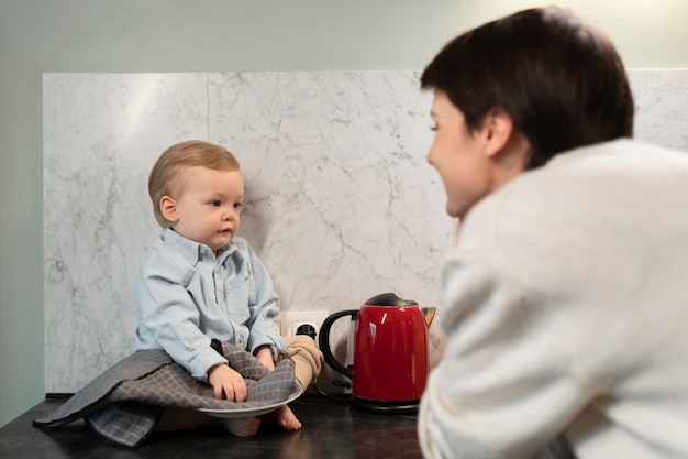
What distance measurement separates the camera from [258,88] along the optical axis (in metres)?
1.72

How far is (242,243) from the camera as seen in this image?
1659 millimetres

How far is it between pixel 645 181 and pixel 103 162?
1.30 m

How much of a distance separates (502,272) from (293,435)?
852 mm

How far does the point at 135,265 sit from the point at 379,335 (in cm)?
57

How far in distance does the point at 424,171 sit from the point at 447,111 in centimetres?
82

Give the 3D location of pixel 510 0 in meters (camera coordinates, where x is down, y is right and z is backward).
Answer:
(-0.51, 0.37, -1.75)

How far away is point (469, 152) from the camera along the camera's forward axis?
893 mm

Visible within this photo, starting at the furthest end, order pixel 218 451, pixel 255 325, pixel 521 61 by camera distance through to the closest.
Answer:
1. pixel 255 325
2. pixel 218 451
3. pixel 521 61

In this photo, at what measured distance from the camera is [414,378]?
1.56 m

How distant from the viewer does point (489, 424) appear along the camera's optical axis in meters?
0.73

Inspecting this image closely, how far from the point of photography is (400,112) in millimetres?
1728

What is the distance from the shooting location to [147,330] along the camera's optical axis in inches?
60.7

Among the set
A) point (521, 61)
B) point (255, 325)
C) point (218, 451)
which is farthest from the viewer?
point (255, 325)

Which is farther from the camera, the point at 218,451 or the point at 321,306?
the point at 321,306

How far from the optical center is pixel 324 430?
1457mm

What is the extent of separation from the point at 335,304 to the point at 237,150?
0.40m

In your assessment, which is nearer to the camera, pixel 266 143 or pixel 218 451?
pixel 218 451

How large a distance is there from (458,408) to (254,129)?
109cm

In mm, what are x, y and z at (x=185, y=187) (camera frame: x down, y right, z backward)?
(-83, -315, -1549)

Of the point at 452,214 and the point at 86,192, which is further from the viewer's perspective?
the point at 86,192

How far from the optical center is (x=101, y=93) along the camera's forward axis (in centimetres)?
172

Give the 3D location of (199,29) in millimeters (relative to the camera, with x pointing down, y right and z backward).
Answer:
(-445, -321, -1734)
